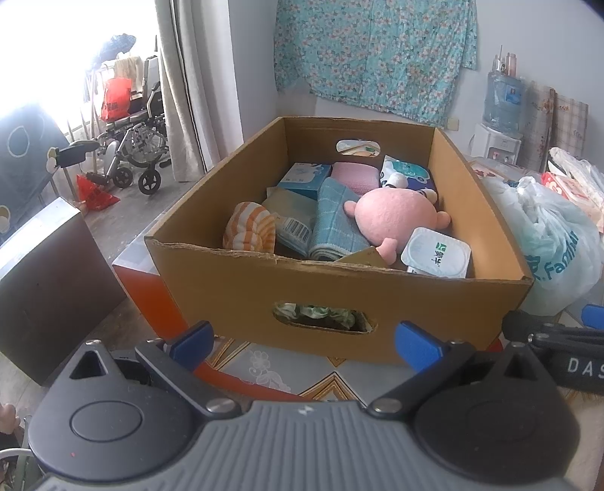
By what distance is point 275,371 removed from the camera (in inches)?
9.97

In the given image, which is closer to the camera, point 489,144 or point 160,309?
point 160,309

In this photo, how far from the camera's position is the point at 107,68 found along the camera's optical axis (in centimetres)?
168.7

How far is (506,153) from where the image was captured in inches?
55.37

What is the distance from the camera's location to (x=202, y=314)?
0.753ft

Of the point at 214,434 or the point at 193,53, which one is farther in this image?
the point at 193,53

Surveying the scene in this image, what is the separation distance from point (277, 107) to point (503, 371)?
2108 millimetres

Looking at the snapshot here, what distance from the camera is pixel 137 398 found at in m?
0.05

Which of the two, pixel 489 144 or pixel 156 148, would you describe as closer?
pixel 489 144

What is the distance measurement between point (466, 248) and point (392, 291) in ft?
0.41

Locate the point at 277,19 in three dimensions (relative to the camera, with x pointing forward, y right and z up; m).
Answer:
(1.465, -0.195, 1.647)

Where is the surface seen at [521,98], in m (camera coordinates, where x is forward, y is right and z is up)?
(1.175, 1.365, 0.983)

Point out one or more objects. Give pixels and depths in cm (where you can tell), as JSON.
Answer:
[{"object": "wheelchair", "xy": [132, 140], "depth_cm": 161.1}, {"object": "dark cabinet", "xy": [49, 287]}, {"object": "white wipes pack", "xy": [438, 253], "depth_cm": 23.5}, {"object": "folded blue towel", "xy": [336, 219], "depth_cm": 31.1}, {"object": "tied pale plastic bag", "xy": [547, 234], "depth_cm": 24.6}, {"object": "pink plush toy", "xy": [396, 219], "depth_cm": 28.4}]

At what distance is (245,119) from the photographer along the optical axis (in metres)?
1.52

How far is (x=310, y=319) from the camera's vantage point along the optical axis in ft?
0.71

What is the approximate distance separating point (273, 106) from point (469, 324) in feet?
6.43

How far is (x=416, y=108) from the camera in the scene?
1643mm

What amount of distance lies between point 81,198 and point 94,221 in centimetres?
41.3
